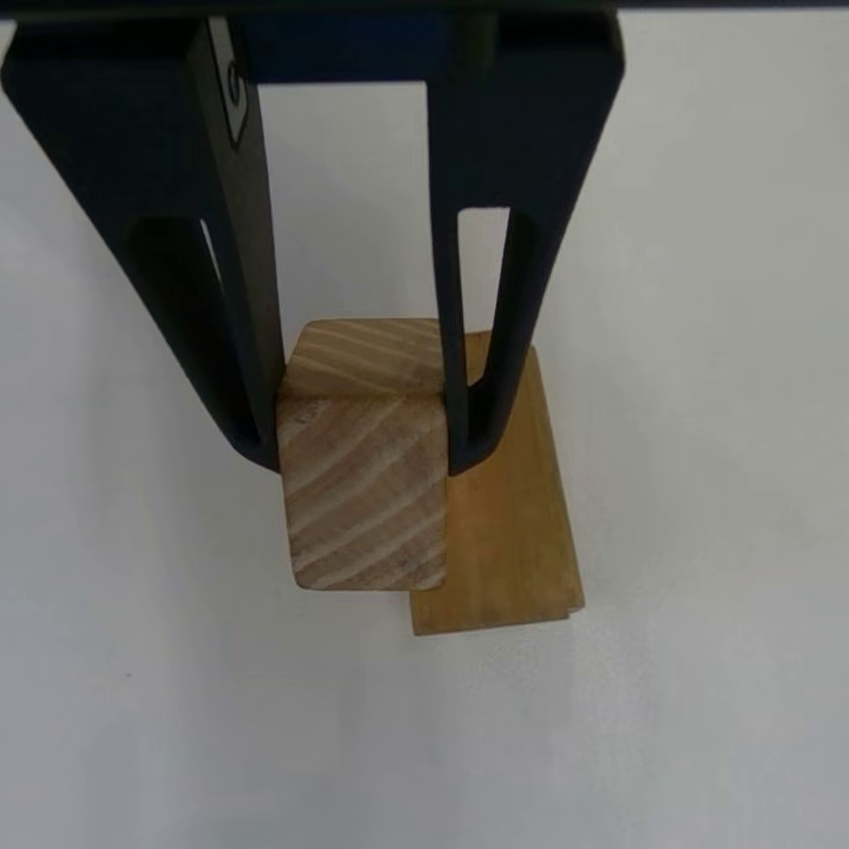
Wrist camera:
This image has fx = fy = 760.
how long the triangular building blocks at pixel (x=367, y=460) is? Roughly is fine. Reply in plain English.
A ruler laid along the triangular building blocks at pixel (x=367, y=460) would read about 5 centimetres.

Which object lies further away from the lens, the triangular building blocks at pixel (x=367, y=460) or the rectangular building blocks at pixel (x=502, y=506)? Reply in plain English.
Measured from the camera, the farther of the triangular building blocks at pixel (x=367, y=460) and the rectangular building blocks at pixel (x=502, y=506) is the rectangular building blocks.

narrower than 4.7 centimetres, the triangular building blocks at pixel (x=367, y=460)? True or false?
true

